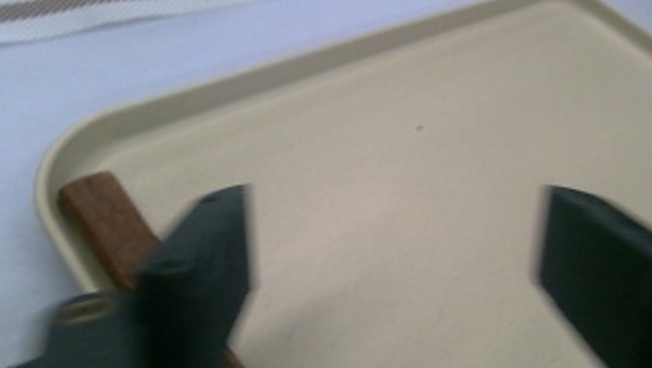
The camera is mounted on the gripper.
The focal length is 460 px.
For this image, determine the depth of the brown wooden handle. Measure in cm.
12.5

